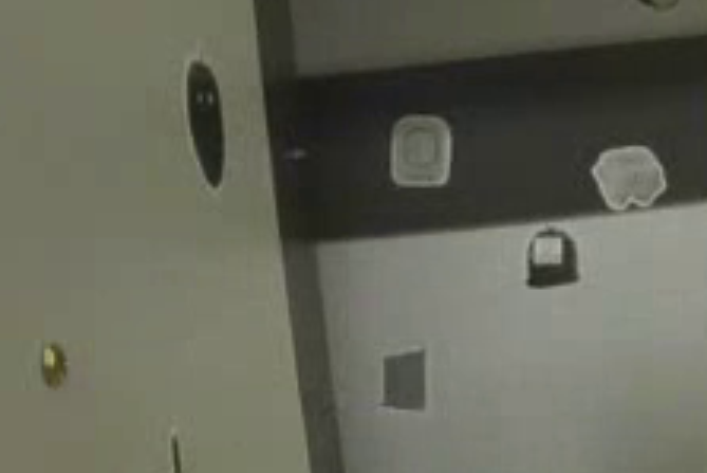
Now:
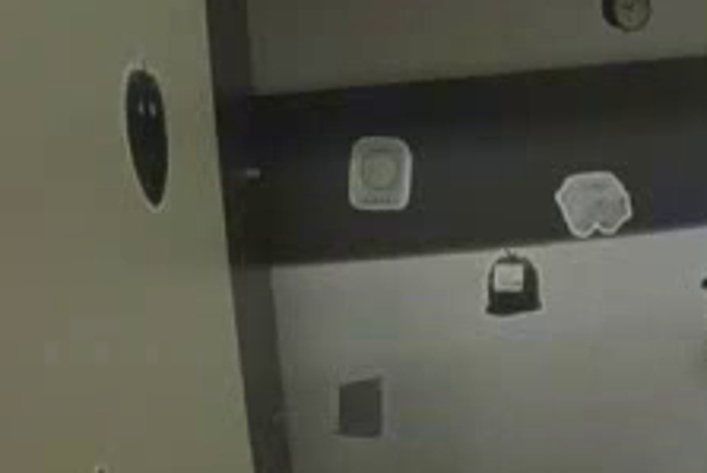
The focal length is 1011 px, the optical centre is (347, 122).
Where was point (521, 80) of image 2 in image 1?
[556, 59]
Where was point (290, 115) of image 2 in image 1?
[332, 97]
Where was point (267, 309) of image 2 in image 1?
[316, 285]
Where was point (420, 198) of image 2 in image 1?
[459, 175]
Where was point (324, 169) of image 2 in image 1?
[367, 148]
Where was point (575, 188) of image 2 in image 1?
[611, 163]
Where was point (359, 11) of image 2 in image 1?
out of view
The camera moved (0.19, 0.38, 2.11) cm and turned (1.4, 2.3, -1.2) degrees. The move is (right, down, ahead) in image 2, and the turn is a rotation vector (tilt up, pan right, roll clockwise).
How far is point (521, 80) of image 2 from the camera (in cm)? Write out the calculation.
Same point in image 1: (556, 59)
Lens distortion: too large to triangulate
Depth ~ 59.4 cm
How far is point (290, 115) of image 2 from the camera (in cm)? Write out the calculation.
Same point in image 1: (332, 97)
Lens distortion: small
Without the rotation = (332, 97) rotated by (-1.4, -2.3, 1.2) degrees = (292, 121)
Disparity in y = 121 - 115 = 6 px, too small to triangulate
Depth ~ 60.5 cm
